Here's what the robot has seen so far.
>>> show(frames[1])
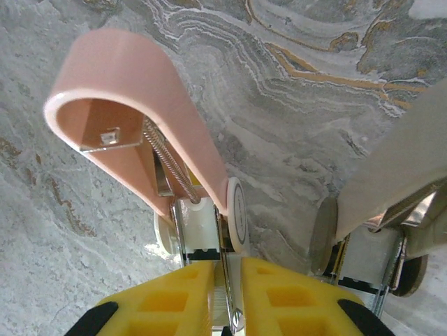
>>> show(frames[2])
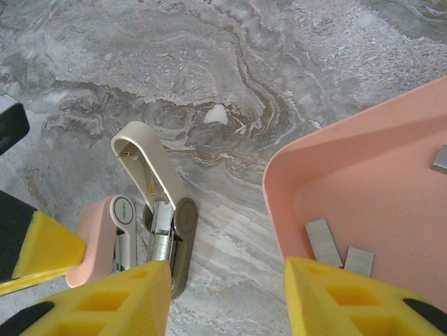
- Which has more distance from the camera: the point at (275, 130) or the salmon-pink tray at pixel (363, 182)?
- the point at (275, 130)
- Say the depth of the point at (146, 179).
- 16.7 centimetres
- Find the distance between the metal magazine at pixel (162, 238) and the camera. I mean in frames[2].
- 17.4 centimetres
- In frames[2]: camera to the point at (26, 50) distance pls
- 40.5 centimetres
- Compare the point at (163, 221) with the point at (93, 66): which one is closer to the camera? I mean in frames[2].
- the point at (163, 221)
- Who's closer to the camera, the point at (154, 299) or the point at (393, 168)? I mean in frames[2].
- the point at (154, 299)
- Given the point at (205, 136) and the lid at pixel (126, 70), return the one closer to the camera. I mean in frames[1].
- the lid at pixel (126, 70)
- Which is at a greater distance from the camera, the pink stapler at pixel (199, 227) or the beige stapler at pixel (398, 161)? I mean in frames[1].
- the pink stapler
